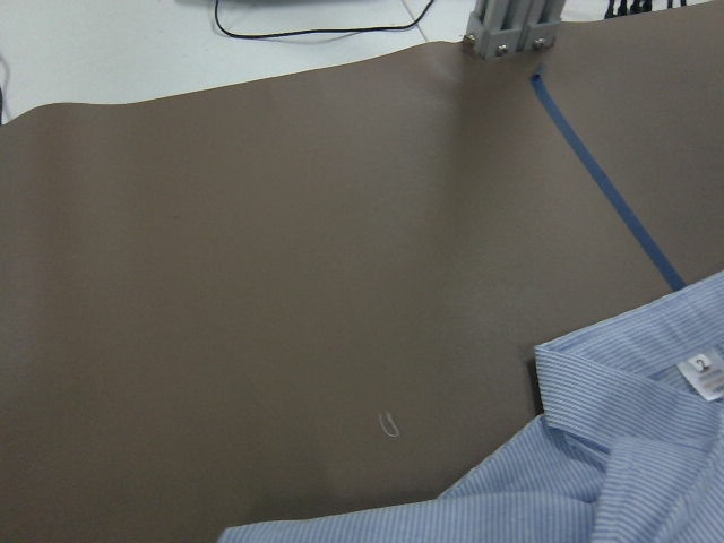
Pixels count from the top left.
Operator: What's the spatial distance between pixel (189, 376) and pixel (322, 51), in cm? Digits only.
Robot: 44
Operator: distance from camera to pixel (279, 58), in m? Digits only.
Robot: 0.58
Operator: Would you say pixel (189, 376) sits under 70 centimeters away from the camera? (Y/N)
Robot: Y
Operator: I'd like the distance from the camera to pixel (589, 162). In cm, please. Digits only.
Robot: 37
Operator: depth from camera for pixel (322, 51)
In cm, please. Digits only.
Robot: 59
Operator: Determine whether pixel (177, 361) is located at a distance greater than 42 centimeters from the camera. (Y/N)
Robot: N
